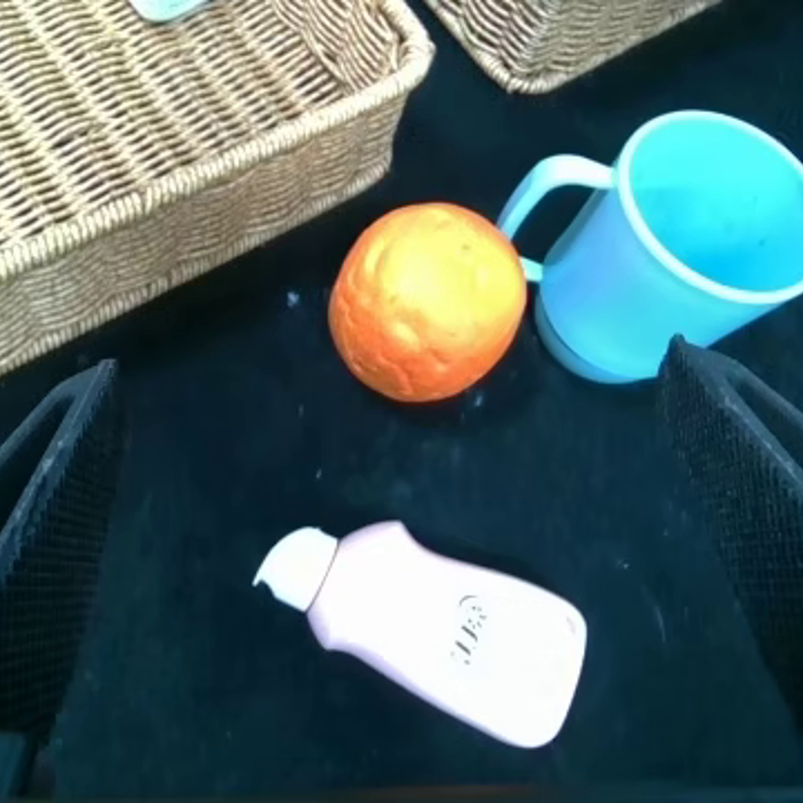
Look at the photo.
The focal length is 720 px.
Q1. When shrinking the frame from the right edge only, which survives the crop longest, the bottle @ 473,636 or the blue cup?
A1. the bottle

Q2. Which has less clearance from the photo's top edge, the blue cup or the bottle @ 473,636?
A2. the blue cup

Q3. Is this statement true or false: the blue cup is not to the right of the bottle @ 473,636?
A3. false

